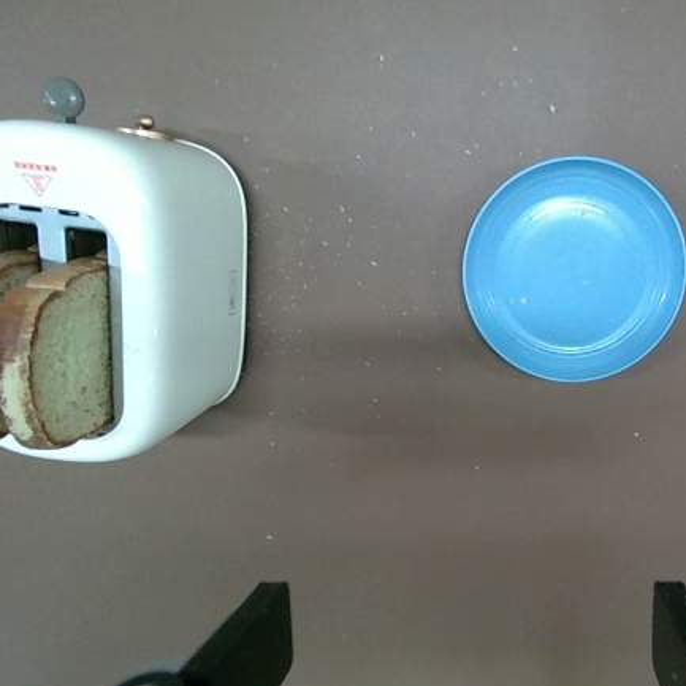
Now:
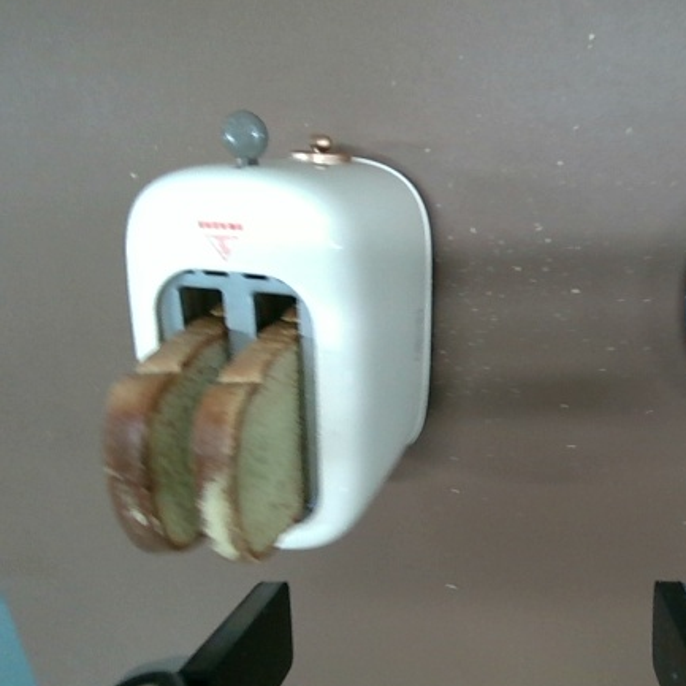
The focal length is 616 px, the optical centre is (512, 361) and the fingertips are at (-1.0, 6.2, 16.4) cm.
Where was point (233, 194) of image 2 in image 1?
[49, 141]
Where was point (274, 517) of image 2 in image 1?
[76, 416]
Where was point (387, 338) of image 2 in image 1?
[193, 280]
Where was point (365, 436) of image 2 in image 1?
[170, 361]
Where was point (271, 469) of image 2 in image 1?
[73, 372]
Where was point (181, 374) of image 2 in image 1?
out of view
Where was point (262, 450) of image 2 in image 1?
[63, 351]
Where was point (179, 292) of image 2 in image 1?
out of view
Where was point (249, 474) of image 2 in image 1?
[47, 365]
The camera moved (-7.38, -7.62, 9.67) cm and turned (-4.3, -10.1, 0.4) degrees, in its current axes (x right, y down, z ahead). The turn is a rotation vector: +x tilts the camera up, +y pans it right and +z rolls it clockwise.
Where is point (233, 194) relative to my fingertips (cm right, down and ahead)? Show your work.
In image 1: (49, 141)
Lens distortion: small
Corrected for the turn = (49, 141) rotated by (4.3, 10.1, -0.4) degrees = (189, 117)
Parallax in y = 117 - 194 = -77 px
Pixels from centre = 117 - 361 = -244 px
Depth = (focal length * move down - pixels from centre * move ahead) / parallax = (616 * (-7.62) - (-244) * 9.67) / (-77) = (-4693.92 - (-2359.48)) / (-77) = -2334.44 / (-77) = 30.3 cm
Right of the camera: about -13.9 cm
Down from the camera: about -8.3 cm
Offset = (right, down, depth) - fingertips = (-13.9, -8.3, 30.3) - (-1.0, 6.2, 16.4) = (-12.9, -14.5, 13.9) cm
If I closed now, would that point be between the fingertips? no
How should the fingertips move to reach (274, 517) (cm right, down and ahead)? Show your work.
In image 1: (76, 416)
Lens distortion: small
Corrected for the turn = (76, 416) rotated by (4.3, 10.1, -0.4) degrees = (224, 369)
Parallax in y = 369 - 517 = -148 px
Pixels from centre = 369 - 361 = 8 px
Depth = (focal length * move down - pixels from centre * move ahead) / parallax = (616 * (-7.62) - 8 * 9.67) / (-148) = (-4693.92 - 77.36) / (-148) = -4771.28 / (-148) = 32.2 cm
Right of the camera = (x - centre x) * depth / focal length = (274 - 512) * 32.2 / 616 = -12.4 cm
Down from the camera = (y - centre y) * depth / focal length = (517 - 361) * 32.2 / 616 = 8.2 cm
Offset = (right, down, depth) - fingertips = (-12.4, 8.2, 32.2) - (-1.0, 6.2, 16.4) = (-11.4, 2.0, 15.8) cm
If I closed now, would that point be between the fingertips? no
